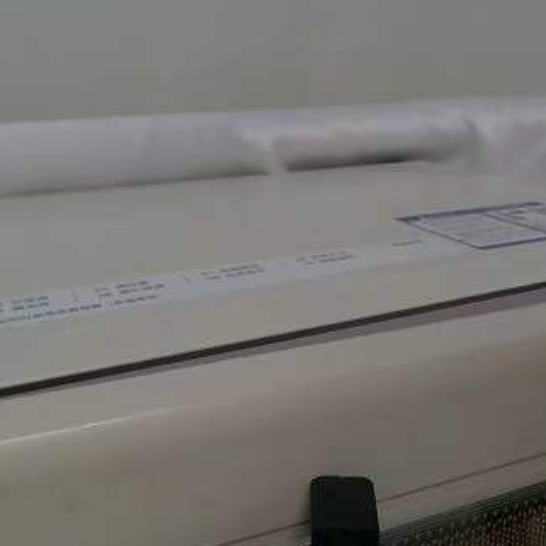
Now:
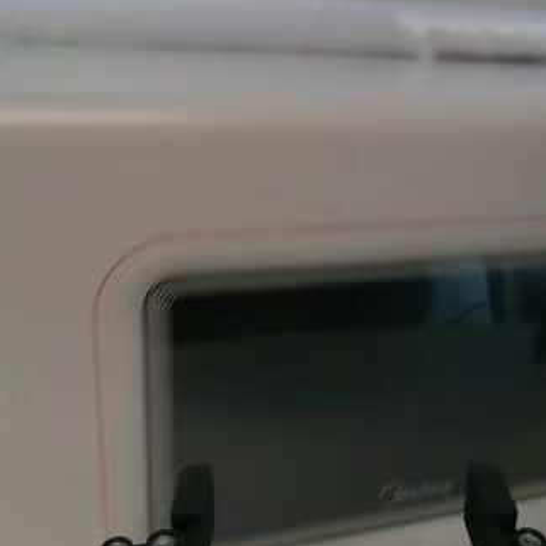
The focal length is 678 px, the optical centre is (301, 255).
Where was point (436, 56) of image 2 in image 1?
[288, 169]
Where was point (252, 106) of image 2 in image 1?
out of view
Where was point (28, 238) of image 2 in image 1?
out of view
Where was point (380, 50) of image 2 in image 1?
[222, 169]
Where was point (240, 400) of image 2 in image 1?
out of view
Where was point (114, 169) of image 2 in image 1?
out of view
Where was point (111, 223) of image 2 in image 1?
out of view
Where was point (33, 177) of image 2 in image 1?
out of view
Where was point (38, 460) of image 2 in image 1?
out of view
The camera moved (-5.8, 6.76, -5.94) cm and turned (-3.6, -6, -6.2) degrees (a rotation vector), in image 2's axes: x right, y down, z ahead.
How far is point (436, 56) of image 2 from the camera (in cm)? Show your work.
Match in image 1: (288, 169)
Lens distortion: small
Corrected for the turn = (288, 169) rotated by (3.6, 6, 6.2) degrees = (371, 128)
Parallax in y = 128 − 56 = 72 px
Pixels from centre = 128 − 255 = -127 px
Depth = (focal length × move down − pixels from centre × move ahead) / parallax = (678 × 6.76 − (-127) × (-5.94)) / 72 = (4583.28 − 754.38) / 72 = 3828.9 / 72 = 53.2 cm
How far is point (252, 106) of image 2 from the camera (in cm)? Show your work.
Match in image 1: out of view, so can't triangulate
Depth ≈ 20.7 cm
